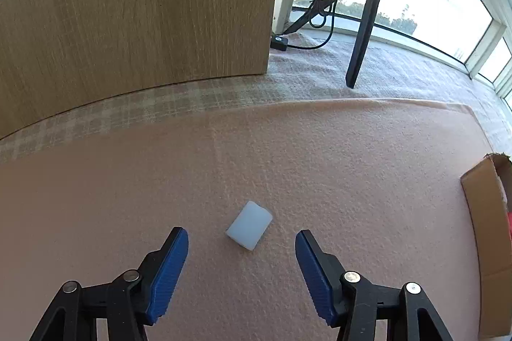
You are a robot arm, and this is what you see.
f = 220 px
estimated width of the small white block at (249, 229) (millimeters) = 23
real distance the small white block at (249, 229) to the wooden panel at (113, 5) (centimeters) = 23.4
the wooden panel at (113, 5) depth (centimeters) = 14.1
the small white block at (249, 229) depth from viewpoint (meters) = 0.154
